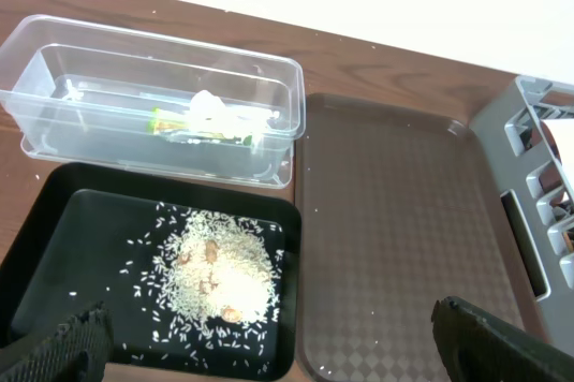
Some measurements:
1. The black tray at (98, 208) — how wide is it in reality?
19 cm.
